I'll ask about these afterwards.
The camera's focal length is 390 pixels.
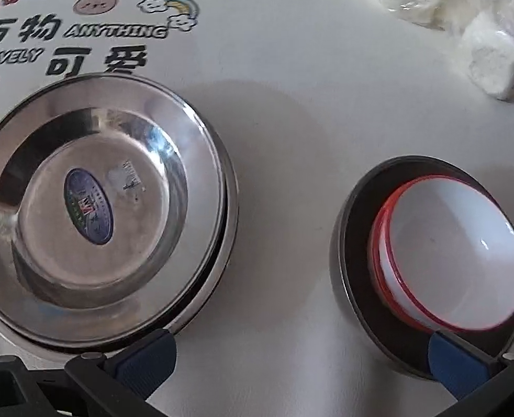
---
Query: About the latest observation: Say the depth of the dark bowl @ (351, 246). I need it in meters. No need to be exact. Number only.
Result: 0.18
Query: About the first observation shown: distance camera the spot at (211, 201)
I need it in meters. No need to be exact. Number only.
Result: 0.21
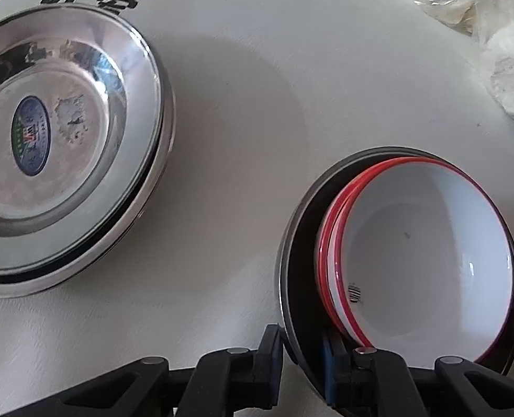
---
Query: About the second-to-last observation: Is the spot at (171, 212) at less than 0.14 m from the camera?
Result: No
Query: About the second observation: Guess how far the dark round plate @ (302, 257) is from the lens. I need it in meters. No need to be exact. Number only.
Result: 0.14
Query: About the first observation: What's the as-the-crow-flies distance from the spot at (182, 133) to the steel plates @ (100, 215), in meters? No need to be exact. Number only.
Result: 0.07
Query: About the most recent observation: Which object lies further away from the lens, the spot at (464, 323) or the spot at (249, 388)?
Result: spot at (464, 323)
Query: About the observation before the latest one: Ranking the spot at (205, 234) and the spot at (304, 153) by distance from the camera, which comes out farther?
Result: spot at (304, 153)
